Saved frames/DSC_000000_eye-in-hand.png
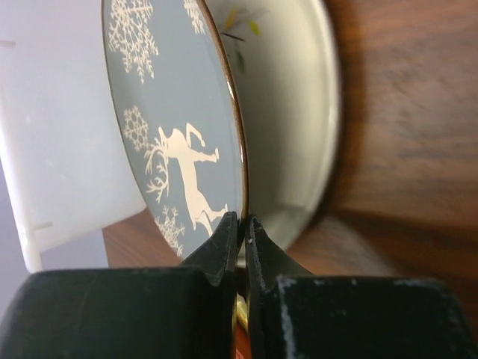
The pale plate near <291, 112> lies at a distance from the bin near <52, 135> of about 0.210 m.
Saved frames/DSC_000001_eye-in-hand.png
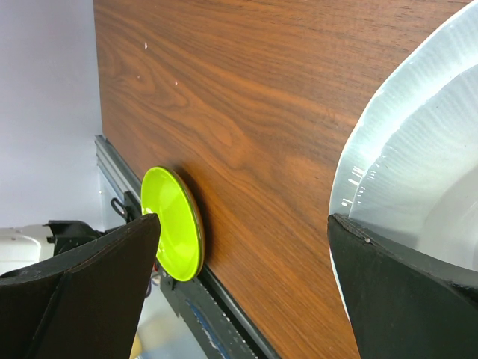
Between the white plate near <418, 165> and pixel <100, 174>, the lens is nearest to the white plate near <418, 165>.
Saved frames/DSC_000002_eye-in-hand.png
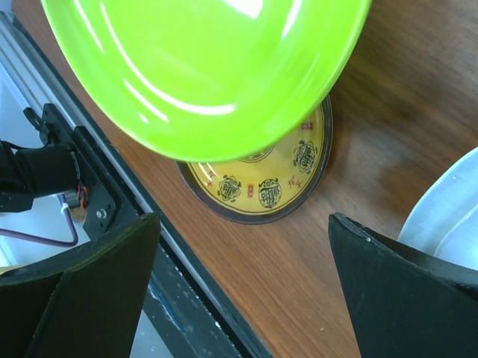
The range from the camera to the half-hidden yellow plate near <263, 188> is 0.234 m.
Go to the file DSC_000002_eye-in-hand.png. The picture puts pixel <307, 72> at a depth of 0.100 m.
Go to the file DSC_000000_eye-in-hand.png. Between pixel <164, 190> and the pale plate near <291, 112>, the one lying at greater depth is pixel <164, 190>.
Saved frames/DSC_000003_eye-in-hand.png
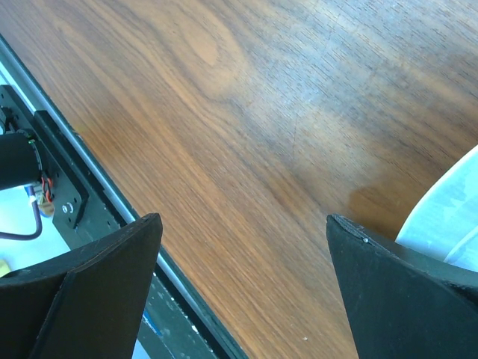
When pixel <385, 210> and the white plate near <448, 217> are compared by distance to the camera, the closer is the white plate near <448, 217>.
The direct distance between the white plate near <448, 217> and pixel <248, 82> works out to 0.129 m.
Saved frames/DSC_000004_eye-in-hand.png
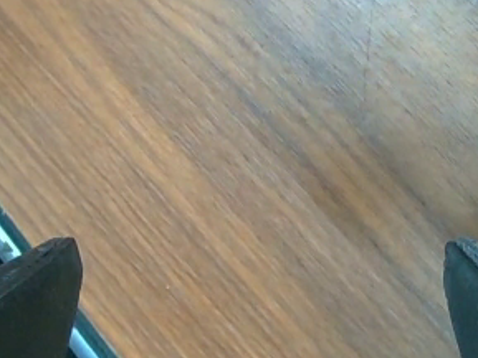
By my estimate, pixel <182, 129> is 0.214 m from the camera.
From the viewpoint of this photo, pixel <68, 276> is 0.142 m away.
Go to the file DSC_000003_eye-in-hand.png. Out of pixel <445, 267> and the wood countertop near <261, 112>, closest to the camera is pixel <445, 267>.
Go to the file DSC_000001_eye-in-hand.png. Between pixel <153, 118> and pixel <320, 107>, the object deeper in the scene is pixel <153, 118>.
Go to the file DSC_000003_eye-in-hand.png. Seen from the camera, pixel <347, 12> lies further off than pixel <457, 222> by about 0.039 m.
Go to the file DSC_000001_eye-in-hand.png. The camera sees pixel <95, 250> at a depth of 0.094 m.
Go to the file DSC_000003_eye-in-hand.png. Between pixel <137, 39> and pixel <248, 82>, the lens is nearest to pixel <248, 82>.
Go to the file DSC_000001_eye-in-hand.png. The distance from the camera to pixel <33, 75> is 0.514 m.
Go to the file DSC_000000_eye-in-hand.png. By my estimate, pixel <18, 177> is 0.231 m from the camera.
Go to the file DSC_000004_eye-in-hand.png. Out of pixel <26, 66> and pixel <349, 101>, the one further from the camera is pixel <26, 66>.
